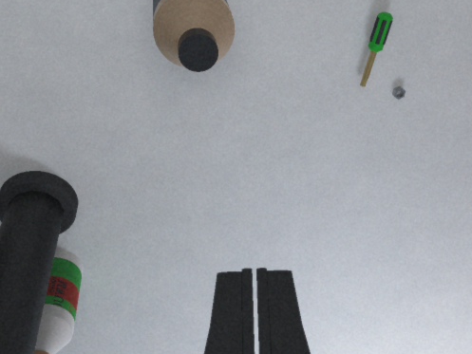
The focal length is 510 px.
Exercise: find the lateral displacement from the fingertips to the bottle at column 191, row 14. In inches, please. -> Seen from the wrist camera, the bottle at column 191, row 14 is offset from the fingertips by 1.6 inches left.
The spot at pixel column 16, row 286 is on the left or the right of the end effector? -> Relative to the gripper, the spot at pixel column 16, row 286 is on the left.
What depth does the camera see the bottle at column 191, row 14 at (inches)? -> Looking through the camera, the bottle at column 191, row 14 is about 15.4 inches away.
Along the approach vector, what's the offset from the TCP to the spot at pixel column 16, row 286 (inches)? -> In the gripper's forward direction, the gap from the tips to the spot at pixel column 16, row 286 measures 8.6 inches.
